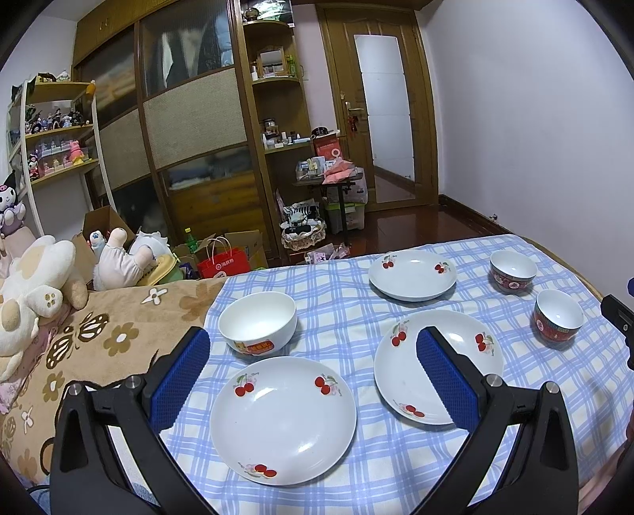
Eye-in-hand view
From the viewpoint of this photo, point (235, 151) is 135 cm away.
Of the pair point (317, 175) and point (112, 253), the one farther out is point (317, 175).
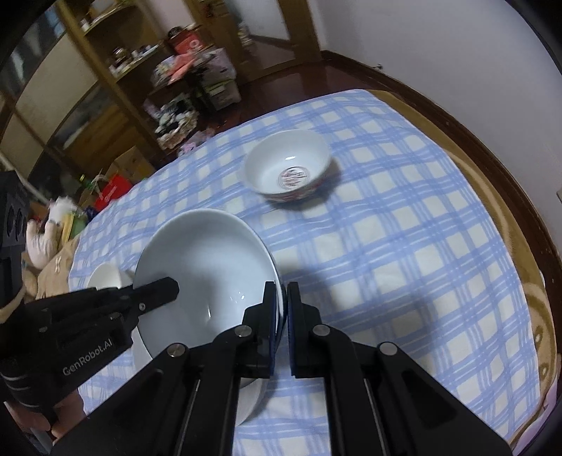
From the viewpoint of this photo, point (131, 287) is 13 cm away.
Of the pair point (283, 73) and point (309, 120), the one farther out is point (283, 73).
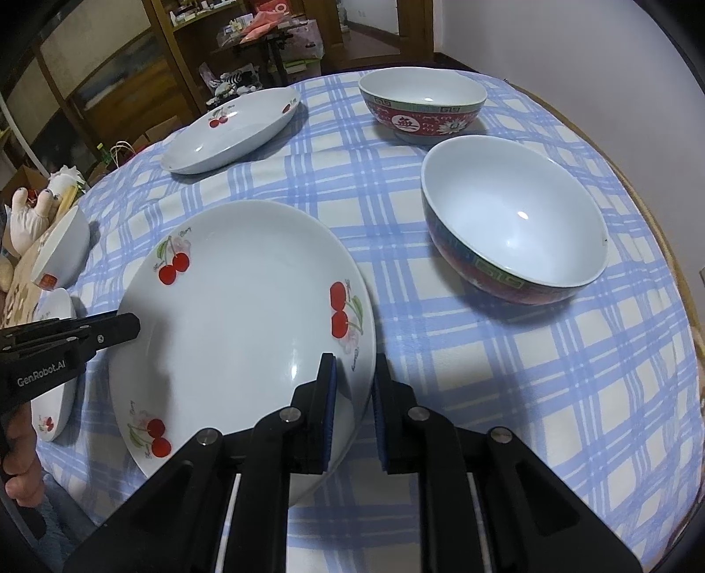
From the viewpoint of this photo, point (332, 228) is 17 cm away.
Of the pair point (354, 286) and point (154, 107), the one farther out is point (154, 107).
